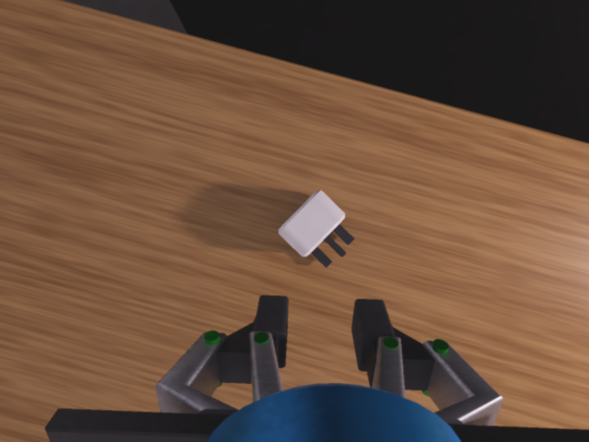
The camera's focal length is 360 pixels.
The z-distance from the camera to the plug seen at 316,227 is 22 cm.
The direct distance between the plug seen at 316,227 and point 311,277 works out to 5 cm.
As far as I can tell, point 528,348 is 25 cm from the camera.
Straight-line distance, point 528,348 to point 137,345: 28 cm.
Relative to the camera, point 139,6 sits at a depth of 94 cm.
From the lens, point 137,345 is about 25 cm away.
Straight-line distance, point 201,13 to point 352,196: 60 cm.
